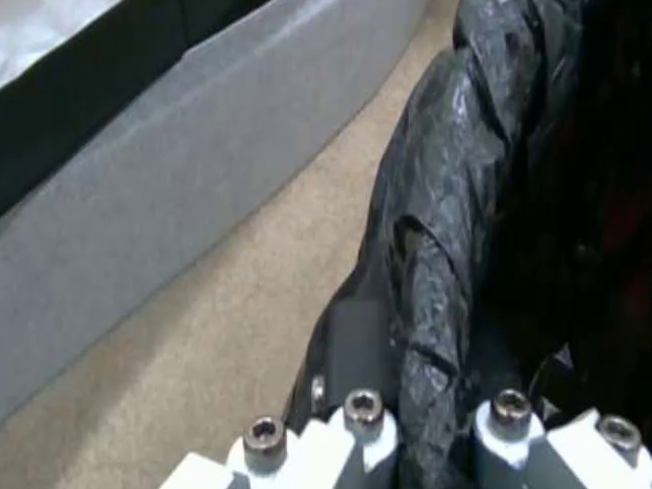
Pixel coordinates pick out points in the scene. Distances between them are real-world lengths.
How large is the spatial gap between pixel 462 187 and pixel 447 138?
0.011m

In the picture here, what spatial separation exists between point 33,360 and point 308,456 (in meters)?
0.517

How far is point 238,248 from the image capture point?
655 mm

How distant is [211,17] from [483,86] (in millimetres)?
469

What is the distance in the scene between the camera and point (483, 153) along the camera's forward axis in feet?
0.434

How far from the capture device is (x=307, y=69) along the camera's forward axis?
659 mm

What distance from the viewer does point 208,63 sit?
0.551 meters

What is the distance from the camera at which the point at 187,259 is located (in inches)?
24.48

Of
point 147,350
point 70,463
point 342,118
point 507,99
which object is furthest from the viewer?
point 342,118

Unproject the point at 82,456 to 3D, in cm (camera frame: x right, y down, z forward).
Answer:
(-24.4, 16.1, 50.4)

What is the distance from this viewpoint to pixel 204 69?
546 millimetres

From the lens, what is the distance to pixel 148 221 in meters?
0.550

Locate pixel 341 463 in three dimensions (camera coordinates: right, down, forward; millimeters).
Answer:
(3, 28, 82)

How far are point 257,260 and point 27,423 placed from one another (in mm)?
281

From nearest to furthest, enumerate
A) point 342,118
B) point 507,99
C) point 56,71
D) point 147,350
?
point 507,99, point 56,71, point 147,350, point 342,118

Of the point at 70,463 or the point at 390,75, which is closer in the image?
the point at 70,463

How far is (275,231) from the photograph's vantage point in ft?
2.200

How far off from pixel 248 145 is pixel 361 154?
0.658 ft

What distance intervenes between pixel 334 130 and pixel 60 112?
41.4cm

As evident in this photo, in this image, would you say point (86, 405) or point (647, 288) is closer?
point (647, 288)

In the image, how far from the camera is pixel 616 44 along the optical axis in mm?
169

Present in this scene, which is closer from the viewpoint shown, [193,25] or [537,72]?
[537,72]

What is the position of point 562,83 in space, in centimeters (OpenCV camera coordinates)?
(7.7, -3.9, 15.6)
